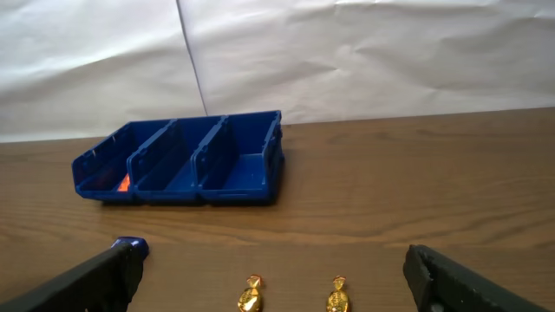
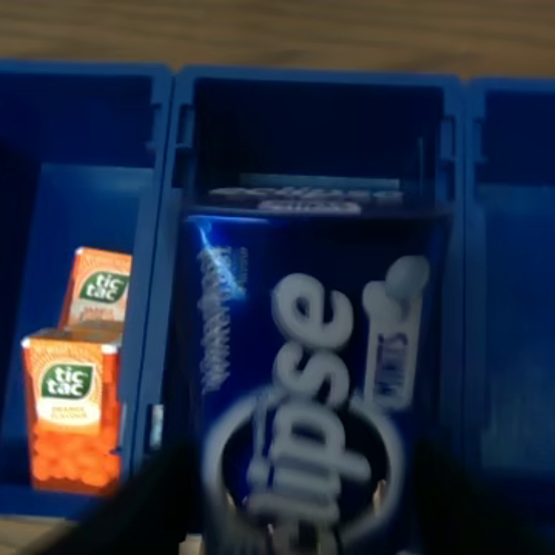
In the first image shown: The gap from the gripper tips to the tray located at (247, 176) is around 361 millimeters.
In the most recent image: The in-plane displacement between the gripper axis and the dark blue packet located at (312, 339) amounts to 0 millimeters right and 35 millimeters up.
